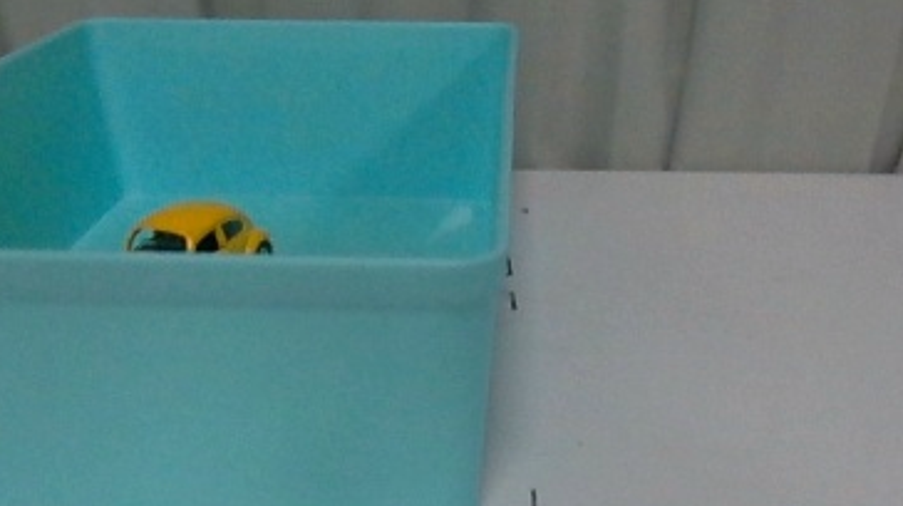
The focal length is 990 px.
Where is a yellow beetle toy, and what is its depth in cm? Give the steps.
Location: (199, 231)
Endpoints: (135, 225), (262, 229)
Size in pixels = sqrt((262 - 135)**2 + (229 - 225)**2) = 127 px
Actual size ~ 6.3 cm
Distance = focal length * actual size / size in pixels = 990 * 6.3 / 127 = 49.1 cm
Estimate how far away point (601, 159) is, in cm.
64.6
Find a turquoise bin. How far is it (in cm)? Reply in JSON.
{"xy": [150, 383], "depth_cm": 30.2}
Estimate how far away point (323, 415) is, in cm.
30.7
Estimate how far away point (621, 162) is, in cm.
64.9
